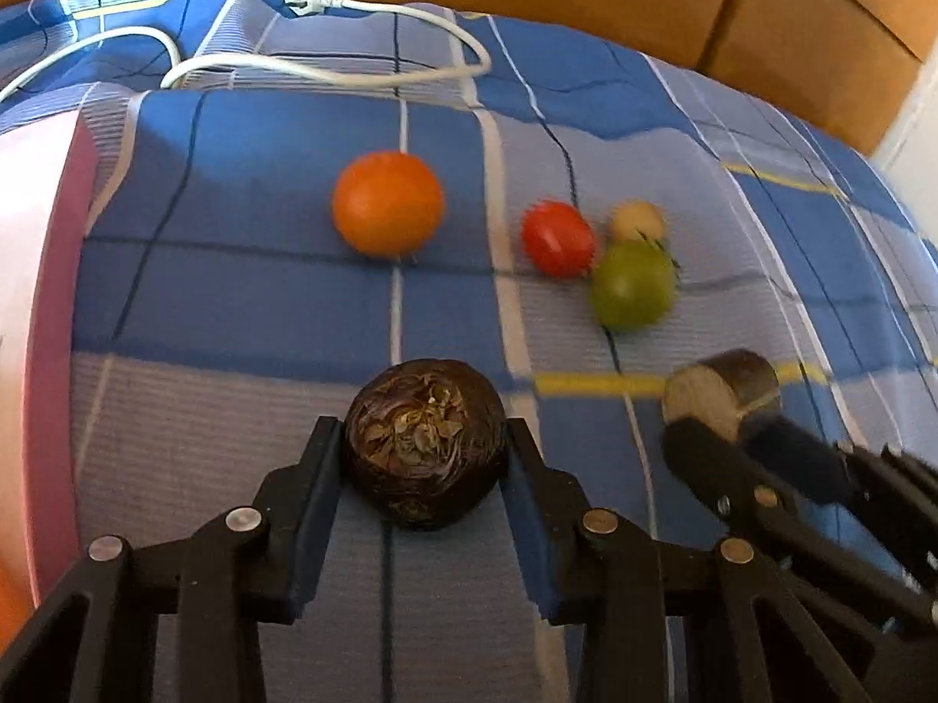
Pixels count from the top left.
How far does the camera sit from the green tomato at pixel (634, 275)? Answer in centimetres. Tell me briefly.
Approximately 14.7 cm.
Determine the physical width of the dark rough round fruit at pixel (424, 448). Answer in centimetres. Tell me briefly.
Approximately 3.9 cm.
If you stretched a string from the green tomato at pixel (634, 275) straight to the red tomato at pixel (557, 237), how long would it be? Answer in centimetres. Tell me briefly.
Close to 3.1 cm.
